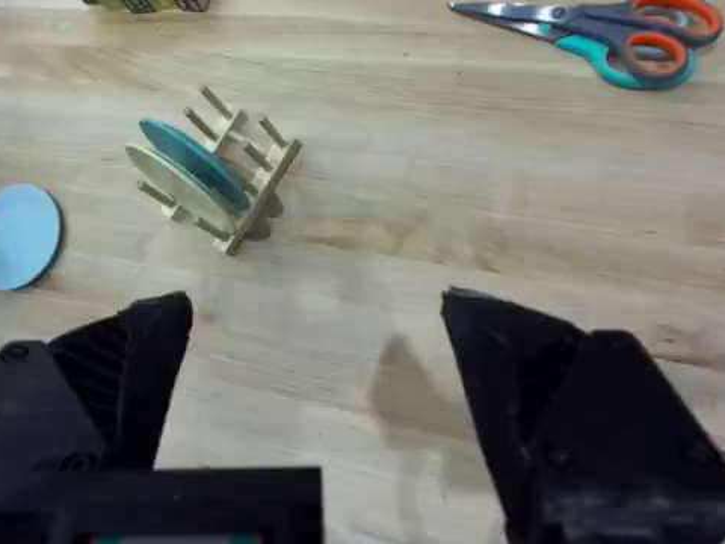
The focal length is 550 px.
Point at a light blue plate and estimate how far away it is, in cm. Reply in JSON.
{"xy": [15, 219], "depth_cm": 58.9}
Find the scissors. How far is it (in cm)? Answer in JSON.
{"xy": [633, 30], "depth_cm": 44.7}
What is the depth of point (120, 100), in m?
0.593
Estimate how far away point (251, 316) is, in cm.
50.1
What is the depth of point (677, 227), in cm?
42.7
